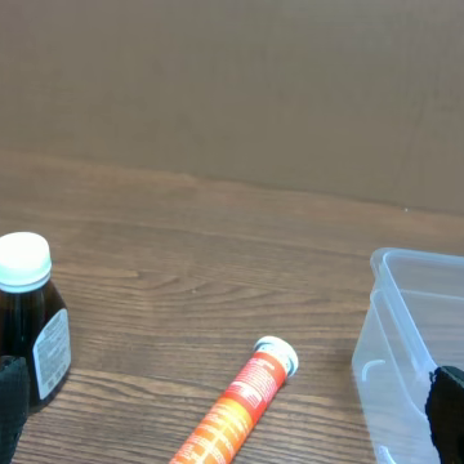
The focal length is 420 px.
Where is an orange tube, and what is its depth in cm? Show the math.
Location: (245, 400)
Endpoints: (220, 397), (256, 424)
Span in pixels = sqrt((256 - 220)^2 + (424 - 397)^2) = 45 px
Actual span ≈ 2.7 cm
Distance = focal length * actual span / span in pixels = 420 * 2.7 / 45 = 25.2 cm
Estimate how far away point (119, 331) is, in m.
0.329
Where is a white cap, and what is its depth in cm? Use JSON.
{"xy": [21, 262], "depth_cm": 21.4}
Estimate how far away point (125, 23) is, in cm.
52.0
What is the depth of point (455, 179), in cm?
60.0
